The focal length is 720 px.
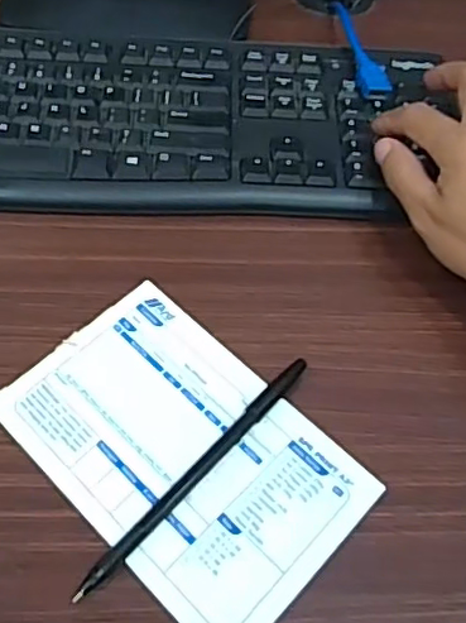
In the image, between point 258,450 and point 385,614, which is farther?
point 258,450

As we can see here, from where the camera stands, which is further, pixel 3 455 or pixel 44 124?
pixel 44 124

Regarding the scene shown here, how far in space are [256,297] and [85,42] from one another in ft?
0.747

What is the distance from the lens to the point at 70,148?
0.425 meters

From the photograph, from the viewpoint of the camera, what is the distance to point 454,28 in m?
0.549

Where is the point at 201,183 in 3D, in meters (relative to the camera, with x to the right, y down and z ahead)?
(-0.019, -0.077, 0.427)

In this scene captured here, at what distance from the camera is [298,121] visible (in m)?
0.456

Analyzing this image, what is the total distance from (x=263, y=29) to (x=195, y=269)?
233 millimetres

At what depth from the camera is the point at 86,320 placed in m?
0.382

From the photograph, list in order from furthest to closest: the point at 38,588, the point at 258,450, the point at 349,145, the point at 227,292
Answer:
the point at 349,145
the point at 227,292
the point at 258,450
the point at 38,588

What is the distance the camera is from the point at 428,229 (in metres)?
0.385

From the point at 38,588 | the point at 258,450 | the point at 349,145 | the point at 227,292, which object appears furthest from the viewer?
the point at 349,145

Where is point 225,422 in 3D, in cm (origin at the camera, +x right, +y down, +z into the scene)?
(-0.4, 5.3, 35.7)

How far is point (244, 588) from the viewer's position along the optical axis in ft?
1.044

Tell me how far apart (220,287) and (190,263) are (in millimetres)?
23

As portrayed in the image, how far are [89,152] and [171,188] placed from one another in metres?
0.055

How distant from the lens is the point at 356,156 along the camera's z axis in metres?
0.438

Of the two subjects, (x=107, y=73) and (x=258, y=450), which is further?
(x=107, y=73)

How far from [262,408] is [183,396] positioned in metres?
0.040

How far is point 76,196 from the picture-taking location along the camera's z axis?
0.420 m

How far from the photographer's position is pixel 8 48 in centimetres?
47.0

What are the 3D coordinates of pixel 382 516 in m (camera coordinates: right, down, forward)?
(0.067, 0.092, 0.340)

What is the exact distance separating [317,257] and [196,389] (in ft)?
0.361
